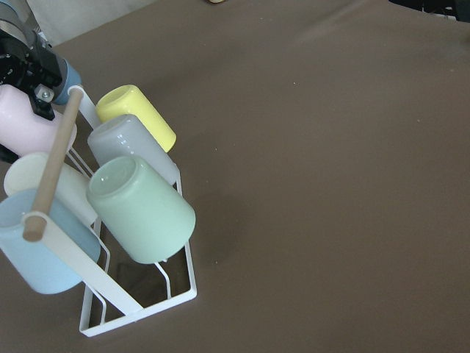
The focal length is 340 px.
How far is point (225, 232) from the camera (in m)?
0.41
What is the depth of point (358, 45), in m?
0.59
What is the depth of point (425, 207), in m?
0.35
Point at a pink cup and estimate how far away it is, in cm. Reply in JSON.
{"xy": [26, 132], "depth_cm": 36.6}
